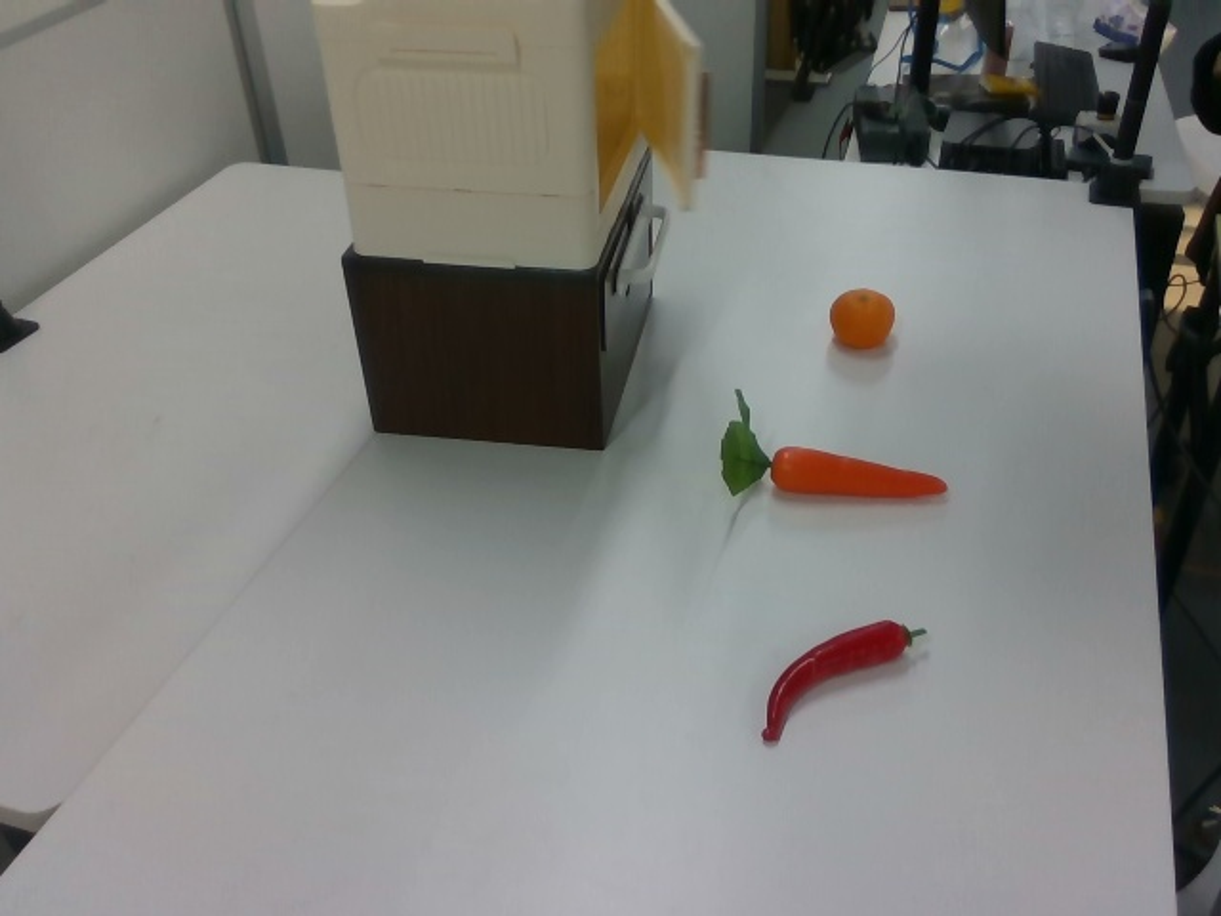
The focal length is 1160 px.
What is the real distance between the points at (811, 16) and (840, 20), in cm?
3.8
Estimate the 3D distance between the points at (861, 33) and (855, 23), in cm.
1.1
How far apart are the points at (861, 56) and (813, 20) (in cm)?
6.6
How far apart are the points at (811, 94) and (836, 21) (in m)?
0.082
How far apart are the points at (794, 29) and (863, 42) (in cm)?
10.1
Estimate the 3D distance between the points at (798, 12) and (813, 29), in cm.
3.5
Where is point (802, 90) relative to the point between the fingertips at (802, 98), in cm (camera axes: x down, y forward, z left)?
-0.3, -1.6, 0.3
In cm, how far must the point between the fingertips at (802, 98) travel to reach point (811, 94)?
1.6
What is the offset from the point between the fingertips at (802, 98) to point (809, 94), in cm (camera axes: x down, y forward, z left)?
0.1, -1.7, -0.5
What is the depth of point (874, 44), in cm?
114.7
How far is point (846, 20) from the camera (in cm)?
114.9
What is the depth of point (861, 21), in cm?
114.3
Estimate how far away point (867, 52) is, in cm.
115.2
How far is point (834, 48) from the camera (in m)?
1.187
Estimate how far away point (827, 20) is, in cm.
116.1
